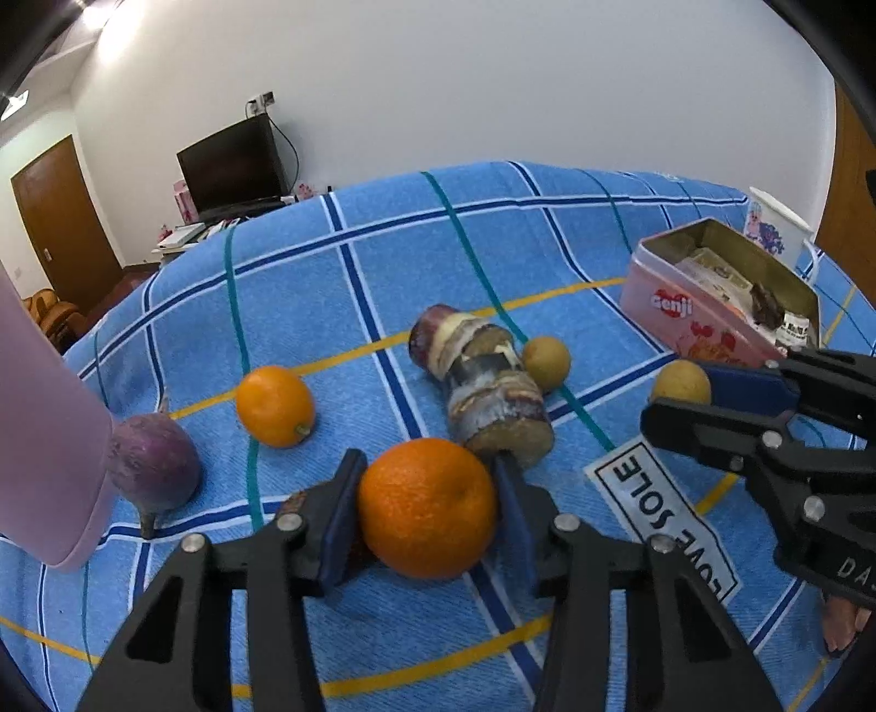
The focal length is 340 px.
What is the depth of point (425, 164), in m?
1.152
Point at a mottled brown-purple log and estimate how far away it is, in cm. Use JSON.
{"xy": [482, 384], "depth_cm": 12.4}
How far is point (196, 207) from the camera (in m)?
1.475
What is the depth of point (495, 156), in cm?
104.3
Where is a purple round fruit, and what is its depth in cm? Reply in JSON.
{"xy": [154, 471], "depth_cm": 10.5}
